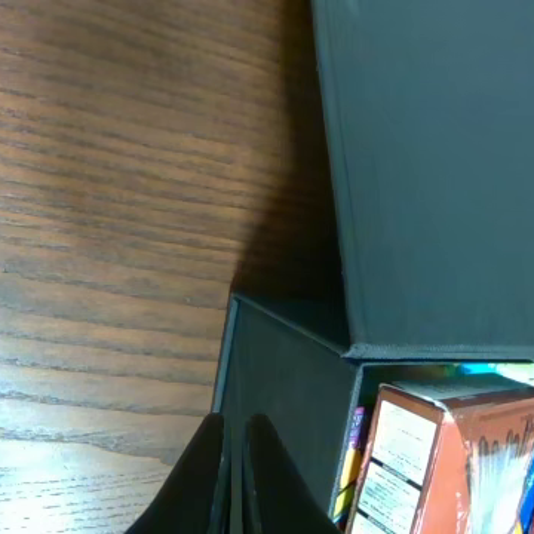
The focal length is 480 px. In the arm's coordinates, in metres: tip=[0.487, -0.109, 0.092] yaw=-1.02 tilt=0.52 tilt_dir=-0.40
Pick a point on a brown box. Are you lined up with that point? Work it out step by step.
Brown box: pixel (456, 424)
Going straight down, the gripper lands at: (120, 315)
Error right in the image ≈ 0.079 m
Error up in the image ≈ -0.019 m
Image right, in the arm's axes = (cos(yaw), sin(yaw)) = (cos(-1.02), sin(-1.02)) = (0.523, -0.852)
Image up, in the arm's axes = (-sin(yaw), cos(yaw)) = (0.852, 0.523)
Move = error right * image right + error up * image up = 0.079 * (0.523, -0.852) + (-0.019) * (0.852, 0.523) = (0.025, -0.077) m
Target = tip + move = (0.487, -0.109) + (0.025, -0.077) = (0.512, -0.186) m
Distance to move = sqrt(0.025^2 + (-0.077)^2) = 0.081 m
Lined up (within 0.02 m)? 0.081 >= 0.02, so no
